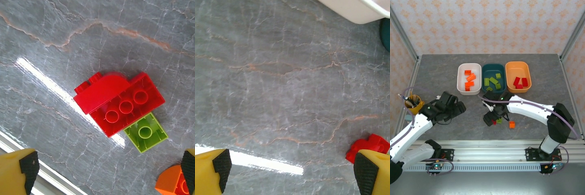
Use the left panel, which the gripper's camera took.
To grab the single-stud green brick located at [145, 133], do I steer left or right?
right
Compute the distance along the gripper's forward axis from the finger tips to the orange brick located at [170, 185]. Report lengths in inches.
1.5 inches
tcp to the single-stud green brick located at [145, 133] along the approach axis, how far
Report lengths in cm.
5.6 centimetres
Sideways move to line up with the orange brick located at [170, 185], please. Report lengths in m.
0.064 metres to the right
